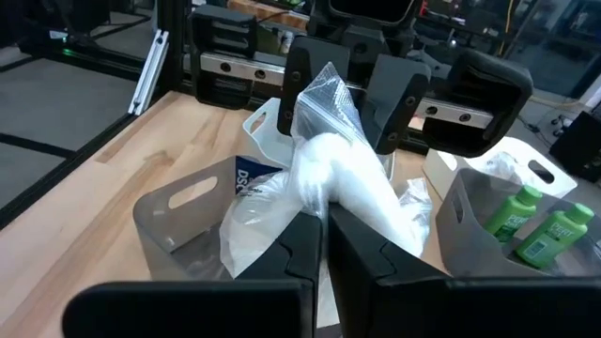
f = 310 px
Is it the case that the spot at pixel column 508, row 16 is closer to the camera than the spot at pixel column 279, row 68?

Nope

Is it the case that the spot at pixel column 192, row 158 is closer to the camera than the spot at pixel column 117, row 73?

Yep

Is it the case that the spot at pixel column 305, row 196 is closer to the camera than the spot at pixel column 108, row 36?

Yep

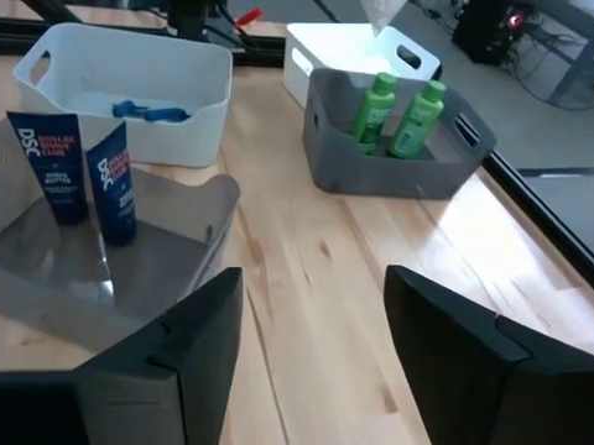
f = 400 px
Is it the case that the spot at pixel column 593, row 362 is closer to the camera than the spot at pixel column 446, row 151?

Yep

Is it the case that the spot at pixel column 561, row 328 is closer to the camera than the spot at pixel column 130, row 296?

Nope

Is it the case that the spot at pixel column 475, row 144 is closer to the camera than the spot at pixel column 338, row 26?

Yep

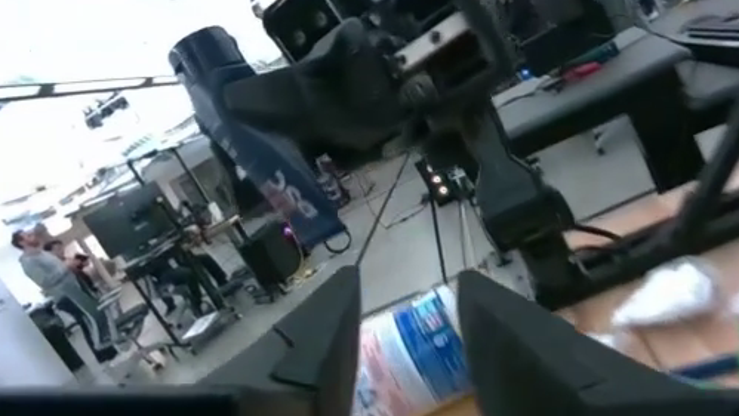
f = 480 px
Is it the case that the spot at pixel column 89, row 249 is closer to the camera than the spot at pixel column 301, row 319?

Nope

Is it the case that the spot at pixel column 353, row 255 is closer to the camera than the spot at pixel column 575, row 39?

Nope

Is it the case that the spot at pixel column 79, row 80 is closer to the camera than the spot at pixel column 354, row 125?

Nope

